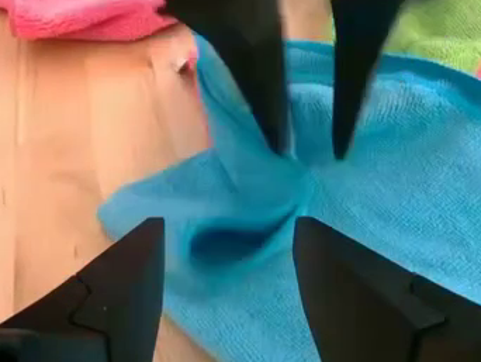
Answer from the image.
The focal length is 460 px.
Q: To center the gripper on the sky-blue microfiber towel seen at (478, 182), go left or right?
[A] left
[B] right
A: B
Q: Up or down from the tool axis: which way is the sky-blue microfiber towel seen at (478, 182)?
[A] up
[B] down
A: B
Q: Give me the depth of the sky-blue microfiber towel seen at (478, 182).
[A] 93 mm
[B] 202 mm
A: B
